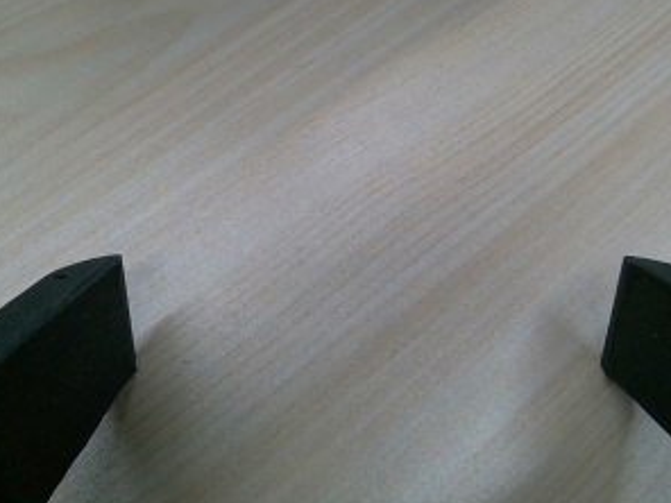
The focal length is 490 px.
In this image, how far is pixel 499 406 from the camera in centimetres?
14.6

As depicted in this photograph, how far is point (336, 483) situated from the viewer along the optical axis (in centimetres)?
13.7

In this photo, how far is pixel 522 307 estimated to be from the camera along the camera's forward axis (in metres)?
0.159

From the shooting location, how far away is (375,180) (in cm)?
17.8

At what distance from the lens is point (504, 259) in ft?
0.543

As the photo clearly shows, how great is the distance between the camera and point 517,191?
0.176m

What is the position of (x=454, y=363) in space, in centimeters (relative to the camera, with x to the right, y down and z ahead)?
(3.6, 3.4, 15.2)

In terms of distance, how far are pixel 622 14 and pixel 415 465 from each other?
0.702 feet

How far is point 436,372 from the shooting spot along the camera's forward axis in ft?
0.493

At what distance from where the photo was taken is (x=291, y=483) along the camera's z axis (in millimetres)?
136

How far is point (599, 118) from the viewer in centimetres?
19.3

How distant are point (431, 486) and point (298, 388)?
0.151 ft

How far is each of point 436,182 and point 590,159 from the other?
5.9cm

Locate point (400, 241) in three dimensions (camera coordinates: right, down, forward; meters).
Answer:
(0.022, -0.003, 0.167)

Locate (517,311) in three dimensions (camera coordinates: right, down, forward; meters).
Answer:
(0.058, 0.019, 0.158)
